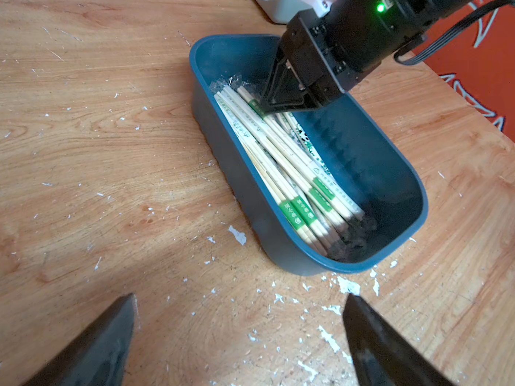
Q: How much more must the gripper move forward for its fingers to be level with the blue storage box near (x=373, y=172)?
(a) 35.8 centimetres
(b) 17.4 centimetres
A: b
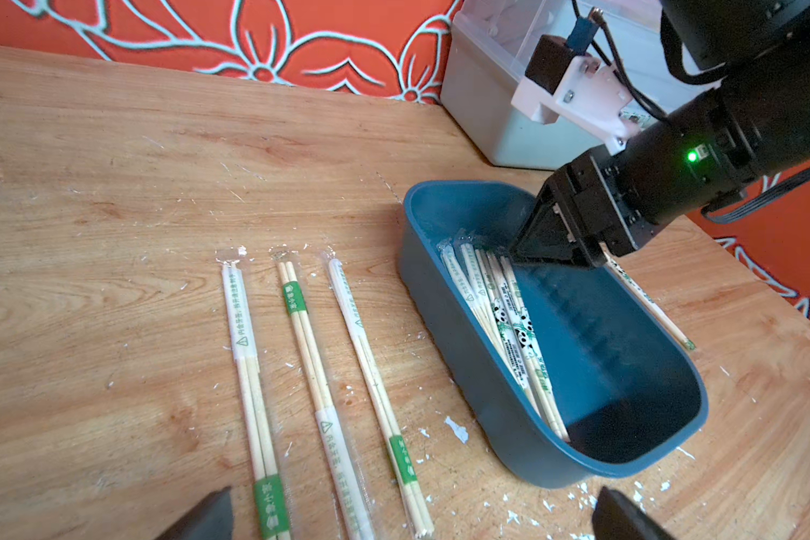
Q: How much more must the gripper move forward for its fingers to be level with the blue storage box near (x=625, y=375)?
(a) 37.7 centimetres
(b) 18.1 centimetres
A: b
